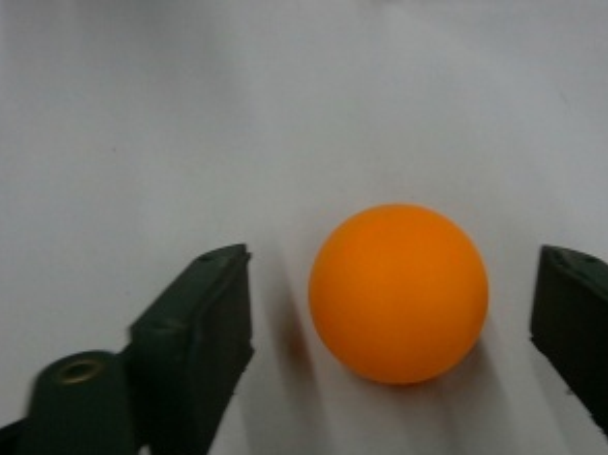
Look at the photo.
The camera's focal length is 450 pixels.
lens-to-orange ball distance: 8.6 cm
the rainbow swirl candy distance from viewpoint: no rainbow swirl candy in view
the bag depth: bag not found
